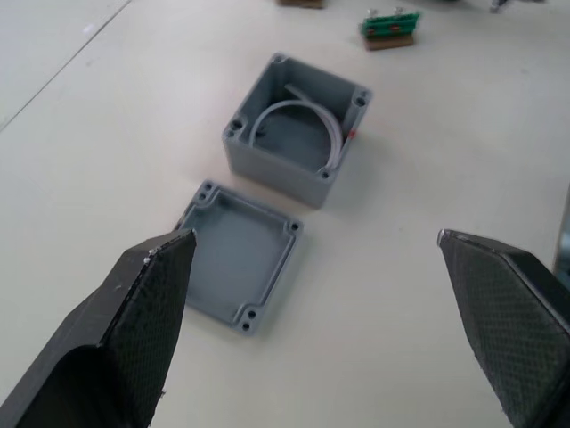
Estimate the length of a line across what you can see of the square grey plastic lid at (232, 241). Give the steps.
True span ≈ 7.4 cm
Edge pixels: (200, 312), (251, 201)
Span in the image = √((251 − 200)² + (312 − 201)²) = 122 px
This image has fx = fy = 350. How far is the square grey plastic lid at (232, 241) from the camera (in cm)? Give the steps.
Distance = focal length × true span / span in the image = 350 × 7.4 / 122 = 21.2 cm
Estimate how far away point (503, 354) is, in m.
0.072
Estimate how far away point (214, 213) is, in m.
0.227
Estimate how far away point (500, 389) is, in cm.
7.3
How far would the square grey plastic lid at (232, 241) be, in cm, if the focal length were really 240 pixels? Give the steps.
Distance = focal length × true span / span in the image = 240 × 7.4 / 122 = 14.6 cm
